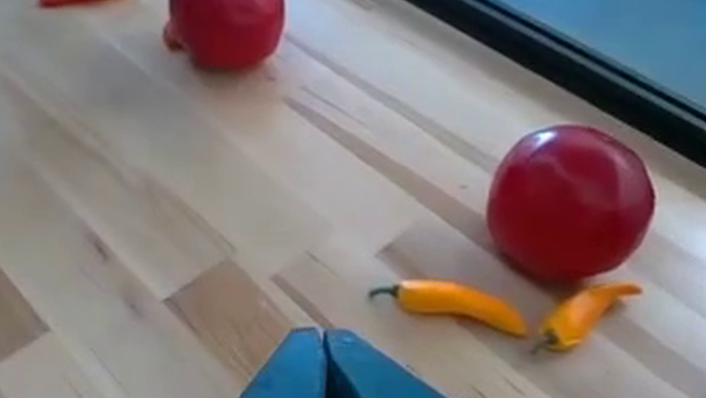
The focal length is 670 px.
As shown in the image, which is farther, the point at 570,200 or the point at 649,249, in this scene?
the point at 649,249

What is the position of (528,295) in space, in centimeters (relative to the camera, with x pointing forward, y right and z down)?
(31.5, 7.9, 4.4)

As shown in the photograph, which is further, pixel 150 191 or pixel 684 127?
pixel 684 127

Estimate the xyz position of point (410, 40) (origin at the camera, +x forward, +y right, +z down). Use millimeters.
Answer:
(447, 35, -101)

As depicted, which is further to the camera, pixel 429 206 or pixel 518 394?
pixel 429 206

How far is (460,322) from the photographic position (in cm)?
30.0

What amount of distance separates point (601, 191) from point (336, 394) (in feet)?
0.758

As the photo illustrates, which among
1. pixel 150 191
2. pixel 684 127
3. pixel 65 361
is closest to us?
pixel 65 361

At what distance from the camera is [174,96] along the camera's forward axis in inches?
14.94

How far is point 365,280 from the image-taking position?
1.010ft

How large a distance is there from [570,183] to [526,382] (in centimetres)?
8.4

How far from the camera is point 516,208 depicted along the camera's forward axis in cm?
30.5

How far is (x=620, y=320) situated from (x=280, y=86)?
21.8 centimetres

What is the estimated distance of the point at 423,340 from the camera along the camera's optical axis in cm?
29.0

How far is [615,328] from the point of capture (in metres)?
0.310

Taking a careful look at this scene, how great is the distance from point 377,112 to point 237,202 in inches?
4.17

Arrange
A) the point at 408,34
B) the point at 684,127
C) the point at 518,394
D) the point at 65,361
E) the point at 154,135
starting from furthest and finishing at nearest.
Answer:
the point at 408,34 → the point at 684,127 → the point at 154,135 → the point at 518,394 → the point at 65,361

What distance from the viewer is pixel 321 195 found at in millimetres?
342

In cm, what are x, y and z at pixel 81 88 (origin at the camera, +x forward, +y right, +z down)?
(37.5, -15.6, -6.4)

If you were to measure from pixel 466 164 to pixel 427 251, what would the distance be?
0.068m

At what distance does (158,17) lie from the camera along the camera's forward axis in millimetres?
431

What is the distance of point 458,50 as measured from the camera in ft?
1.455

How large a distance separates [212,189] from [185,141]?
38 millimetres
